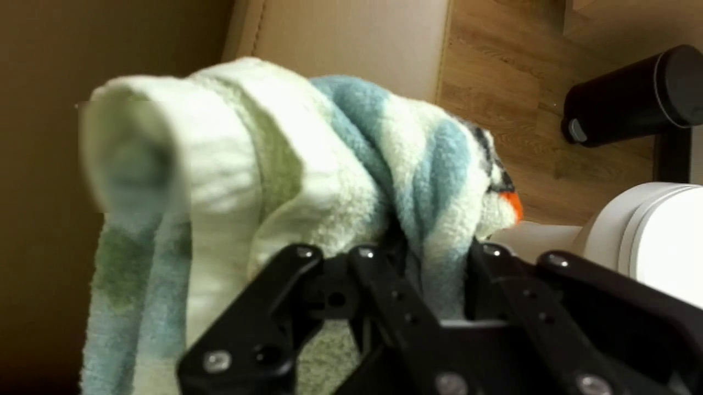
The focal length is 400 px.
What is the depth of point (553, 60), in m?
1.215
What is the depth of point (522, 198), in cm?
112.2
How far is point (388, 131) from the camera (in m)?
0.146
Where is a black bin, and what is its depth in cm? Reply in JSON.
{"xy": [632, 95], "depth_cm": 104.4}
